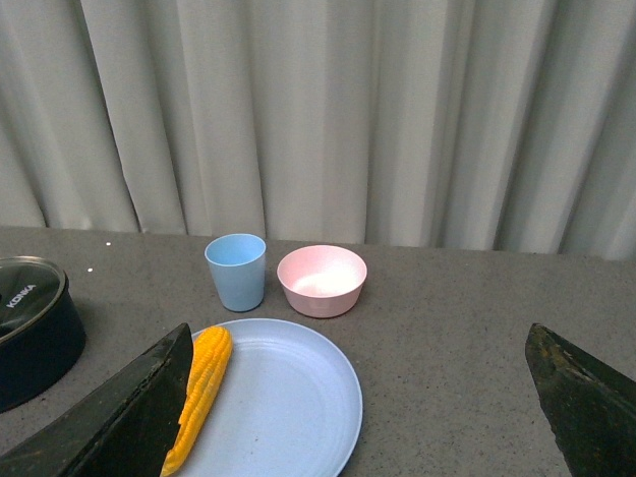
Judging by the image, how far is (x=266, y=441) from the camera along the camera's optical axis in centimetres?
37.2

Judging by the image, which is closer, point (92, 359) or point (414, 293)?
point (92, 359)

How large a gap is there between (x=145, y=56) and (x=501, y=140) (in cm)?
52.2

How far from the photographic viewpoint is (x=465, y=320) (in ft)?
1.706

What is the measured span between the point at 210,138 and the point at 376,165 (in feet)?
0.854

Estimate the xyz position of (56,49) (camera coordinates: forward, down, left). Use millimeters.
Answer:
(562, -264, 365)

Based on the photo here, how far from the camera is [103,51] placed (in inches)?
21.45

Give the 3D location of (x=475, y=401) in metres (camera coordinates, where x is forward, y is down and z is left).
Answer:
(0.411, 0.167, -0.162)

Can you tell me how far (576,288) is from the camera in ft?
1.902

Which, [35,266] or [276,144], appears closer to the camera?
[35,266]

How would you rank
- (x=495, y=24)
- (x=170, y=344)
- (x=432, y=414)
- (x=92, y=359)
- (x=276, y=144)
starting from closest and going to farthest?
(x=170, y=344) < (x=432, y=414) < (x=92, y=359) < (x=495, y=24) < (x=276, y=144)

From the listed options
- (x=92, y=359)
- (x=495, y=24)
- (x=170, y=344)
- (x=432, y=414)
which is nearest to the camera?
(x=170, y=344)

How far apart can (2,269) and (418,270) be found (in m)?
0.556

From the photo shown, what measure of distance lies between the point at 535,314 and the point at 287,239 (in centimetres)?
40.3

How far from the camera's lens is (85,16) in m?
0.526

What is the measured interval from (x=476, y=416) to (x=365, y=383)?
0.372ft

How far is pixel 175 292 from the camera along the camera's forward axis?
579mm

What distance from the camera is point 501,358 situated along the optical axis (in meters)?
0.461

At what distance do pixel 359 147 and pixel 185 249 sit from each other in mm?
333

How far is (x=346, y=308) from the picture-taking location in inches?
20.73

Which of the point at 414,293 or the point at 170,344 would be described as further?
the point at 414,293

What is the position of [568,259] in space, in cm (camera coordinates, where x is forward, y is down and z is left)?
(64.9, 3.5, -40.4)

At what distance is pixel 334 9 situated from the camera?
50.5cm
